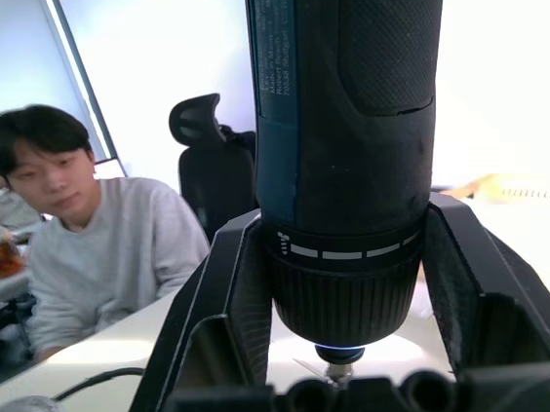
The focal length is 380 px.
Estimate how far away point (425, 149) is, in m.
0.072
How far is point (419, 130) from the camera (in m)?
0.069
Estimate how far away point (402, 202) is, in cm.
7.3
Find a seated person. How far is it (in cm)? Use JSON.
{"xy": [79, 238], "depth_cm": 87.6}
